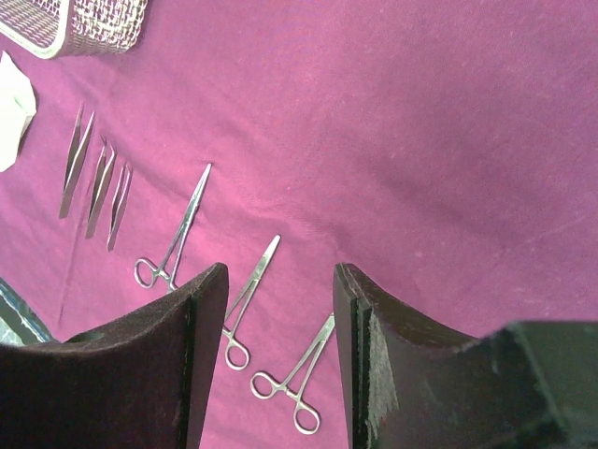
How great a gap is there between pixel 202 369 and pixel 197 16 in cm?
24.9

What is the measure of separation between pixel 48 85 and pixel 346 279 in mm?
375

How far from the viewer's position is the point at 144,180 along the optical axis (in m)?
0.323

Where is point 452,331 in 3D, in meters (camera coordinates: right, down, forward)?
(0.033, 0.022, 0.078)

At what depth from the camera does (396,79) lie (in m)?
0.210

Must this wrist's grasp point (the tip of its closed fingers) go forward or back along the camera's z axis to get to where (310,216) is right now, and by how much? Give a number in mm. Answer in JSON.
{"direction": "forward", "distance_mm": 108}

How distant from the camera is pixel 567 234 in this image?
0.192m

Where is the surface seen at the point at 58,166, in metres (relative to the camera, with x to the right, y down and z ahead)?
(-0.249, -0.063, 0.375)

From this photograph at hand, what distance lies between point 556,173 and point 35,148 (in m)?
0.461

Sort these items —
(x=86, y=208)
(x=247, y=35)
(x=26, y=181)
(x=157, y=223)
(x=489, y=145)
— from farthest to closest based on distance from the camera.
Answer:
(x=26, y=181), (x=86, y=208), (x=157, y=223), (x=247, y=35), (x=489, y=145)

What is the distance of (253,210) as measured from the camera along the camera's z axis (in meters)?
0.278

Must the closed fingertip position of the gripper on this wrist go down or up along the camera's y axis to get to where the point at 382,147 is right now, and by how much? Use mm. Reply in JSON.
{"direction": "up", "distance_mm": 66}

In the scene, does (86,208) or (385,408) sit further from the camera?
(86,208)

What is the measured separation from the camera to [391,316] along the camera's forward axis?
88mm

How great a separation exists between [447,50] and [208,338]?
0.187 m

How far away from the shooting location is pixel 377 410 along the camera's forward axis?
0.251 feet

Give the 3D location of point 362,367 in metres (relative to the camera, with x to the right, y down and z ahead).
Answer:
(0.015, 0.034, 0.091)

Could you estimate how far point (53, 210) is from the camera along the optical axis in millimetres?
398

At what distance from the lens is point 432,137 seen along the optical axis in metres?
0.210

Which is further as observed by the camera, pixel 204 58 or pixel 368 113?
pixel 204 58

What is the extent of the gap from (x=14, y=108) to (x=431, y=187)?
0.415 metres

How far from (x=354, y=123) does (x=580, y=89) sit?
0.374 ft

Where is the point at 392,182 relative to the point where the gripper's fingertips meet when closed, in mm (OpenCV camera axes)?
(65, -45, 77)

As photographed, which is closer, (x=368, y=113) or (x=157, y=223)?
(x=368, y=113)

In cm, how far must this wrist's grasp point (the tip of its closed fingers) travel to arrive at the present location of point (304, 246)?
11.7

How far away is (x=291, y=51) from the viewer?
23.4cm

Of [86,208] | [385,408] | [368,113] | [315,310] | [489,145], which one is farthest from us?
[86,208]
